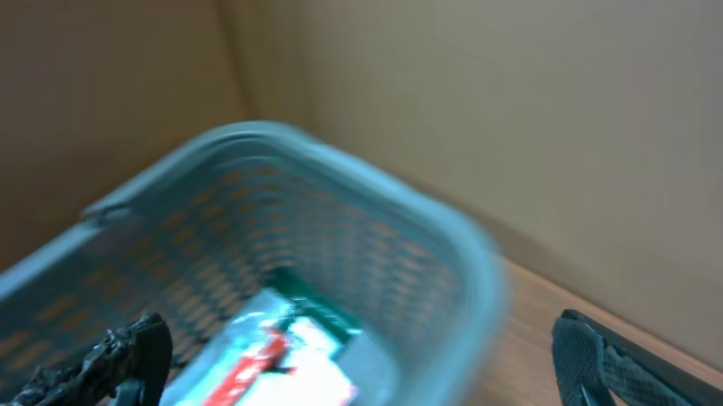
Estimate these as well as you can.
**Question:** how far is the basket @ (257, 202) off the gripper centerline, left or right?
Options: left by 11.1 centimetres | right by 11.1 centimetres
**Answer:** left by 11.1 centimetres

**Question:** what's the forward distance to the basket from the fingertips along the approach axis
Options: 51.7 centimetres | 96.9 centimetres | 27.6 centimetres
**Answer:** 27.6 centimetres

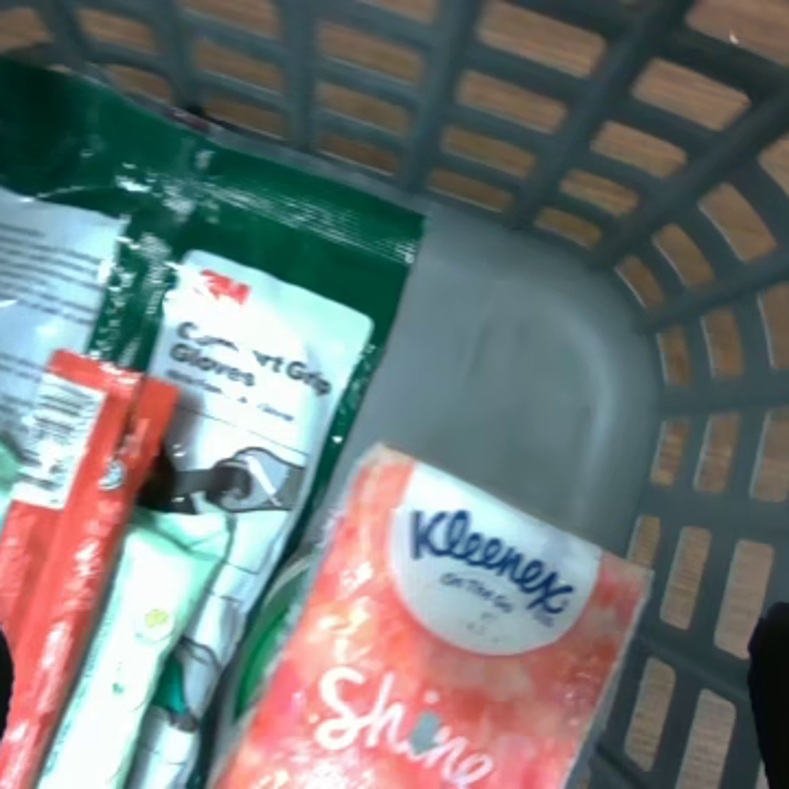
**Question:** how far is the basket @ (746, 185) off the gripper centerline, left or right?
Options: right by 7.9 centimetres | left by 7.9 centimetres
**Answer:** right by 7.9 centimetres

**Question:** what's the forward distance to the packet @ (439, 689) from the fingertips along the approach axis
Options: 1.3 centimetres | 11.8 centimetres | 2.7 centimetres | 5.7 centimetres
**Answer:** 1.3 centimetres

